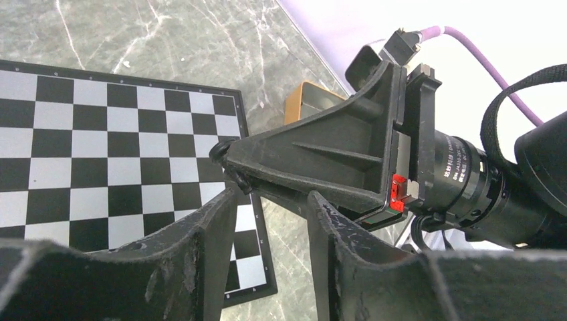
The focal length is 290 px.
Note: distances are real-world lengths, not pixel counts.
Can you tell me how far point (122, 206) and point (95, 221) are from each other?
0.03 m

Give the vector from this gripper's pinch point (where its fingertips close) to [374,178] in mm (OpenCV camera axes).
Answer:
(54, -9, 1)

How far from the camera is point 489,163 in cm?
17.8

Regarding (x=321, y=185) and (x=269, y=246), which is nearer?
(x=321, y=185)

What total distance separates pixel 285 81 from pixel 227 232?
16.51 inches

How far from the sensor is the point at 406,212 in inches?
5.95

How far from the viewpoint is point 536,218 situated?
176mm

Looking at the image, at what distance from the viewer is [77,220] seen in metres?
0.27

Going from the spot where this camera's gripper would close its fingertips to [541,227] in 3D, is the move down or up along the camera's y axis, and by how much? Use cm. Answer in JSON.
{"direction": "down", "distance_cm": 2.3}

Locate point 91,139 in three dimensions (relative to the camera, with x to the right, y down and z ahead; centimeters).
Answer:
(-20.4, -2.4, 30.6)

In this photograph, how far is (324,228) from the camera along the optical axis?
95 mm

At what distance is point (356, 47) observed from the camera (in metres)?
0.58

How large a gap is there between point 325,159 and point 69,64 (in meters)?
0.35

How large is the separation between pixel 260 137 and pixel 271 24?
1.543ft

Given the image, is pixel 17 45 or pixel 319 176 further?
pixel 17 45

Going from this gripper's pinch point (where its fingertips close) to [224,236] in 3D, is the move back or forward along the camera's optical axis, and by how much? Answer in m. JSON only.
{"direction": "back", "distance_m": 0.030}

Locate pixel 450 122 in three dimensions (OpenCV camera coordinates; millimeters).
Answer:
(314, -75, 537)

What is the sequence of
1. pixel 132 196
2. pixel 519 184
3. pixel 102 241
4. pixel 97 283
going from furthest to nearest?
pixel 132 196
pixel 102 241
pixel 519 184
pixel 97 283

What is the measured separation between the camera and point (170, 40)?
1.385ft

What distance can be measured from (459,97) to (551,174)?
415 mm

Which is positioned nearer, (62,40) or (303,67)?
(62,40)

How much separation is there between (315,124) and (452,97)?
1.512 feet

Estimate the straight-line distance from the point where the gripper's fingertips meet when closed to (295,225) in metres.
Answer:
0.27

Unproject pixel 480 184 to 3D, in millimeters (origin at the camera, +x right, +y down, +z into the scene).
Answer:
(119, 14, 172)

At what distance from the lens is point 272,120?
460mm

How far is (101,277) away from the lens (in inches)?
1.73

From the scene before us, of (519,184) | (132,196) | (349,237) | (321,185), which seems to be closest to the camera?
(349,237)
